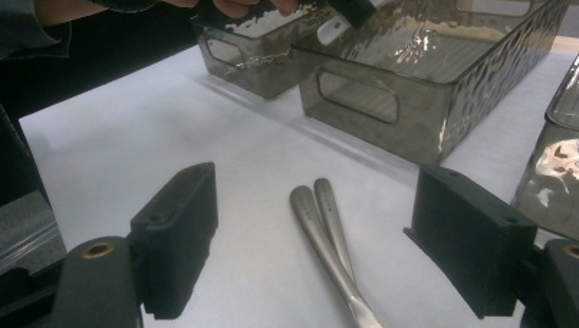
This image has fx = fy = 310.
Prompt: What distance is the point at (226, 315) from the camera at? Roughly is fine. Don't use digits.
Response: nineteen centimetres

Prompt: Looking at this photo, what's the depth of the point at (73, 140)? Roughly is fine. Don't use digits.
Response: thirty-seven centimetres

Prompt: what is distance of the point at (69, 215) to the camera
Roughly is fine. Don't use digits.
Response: twenty-eight centimetres

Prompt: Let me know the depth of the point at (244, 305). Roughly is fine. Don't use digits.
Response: nineteen centimetres

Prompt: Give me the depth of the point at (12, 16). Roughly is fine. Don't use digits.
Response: twenty-five centimetres

